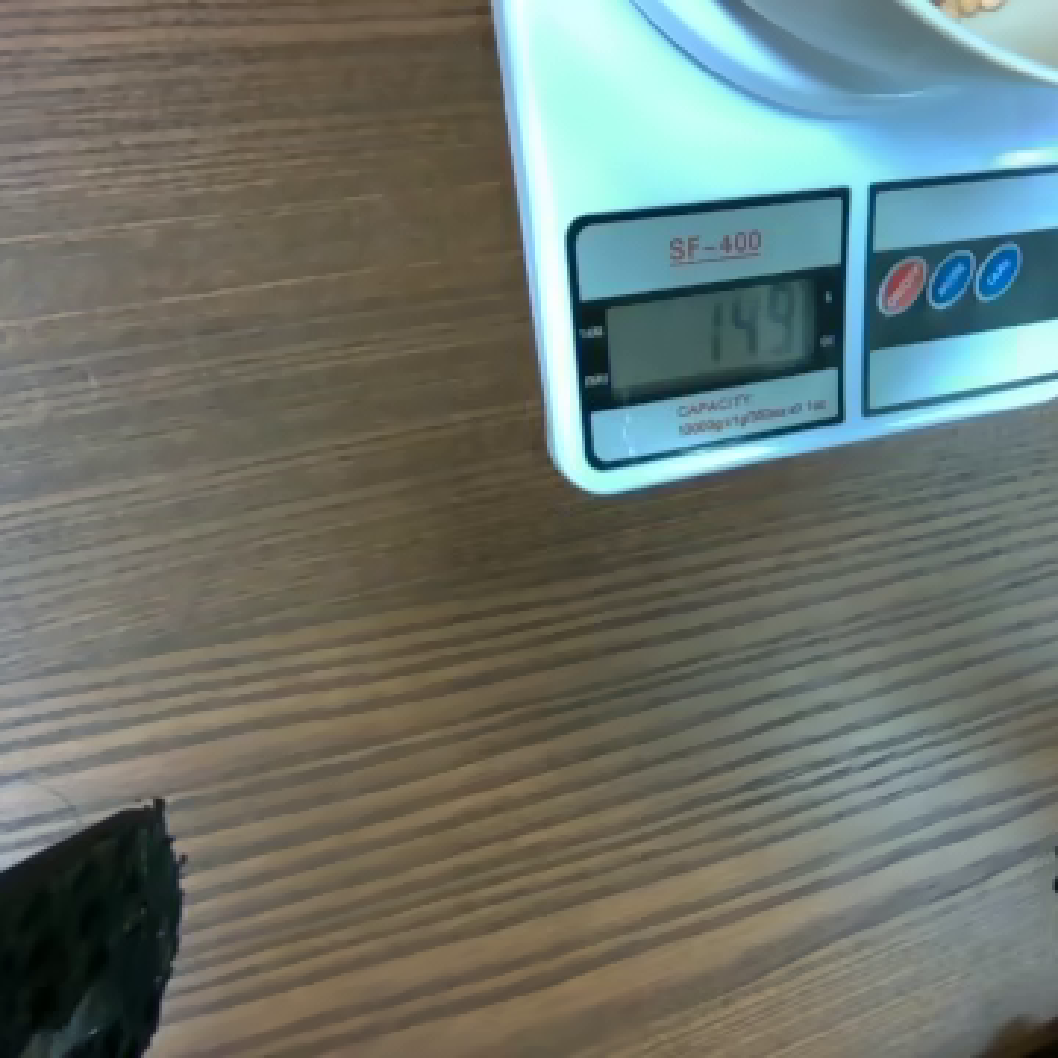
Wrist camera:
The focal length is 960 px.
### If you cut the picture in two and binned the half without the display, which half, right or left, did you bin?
left

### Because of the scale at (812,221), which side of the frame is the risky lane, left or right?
right

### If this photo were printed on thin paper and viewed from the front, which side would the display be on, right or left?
right

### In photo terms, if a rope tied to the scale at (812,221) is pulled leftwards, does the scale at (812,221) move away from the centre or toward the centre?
toward the centre

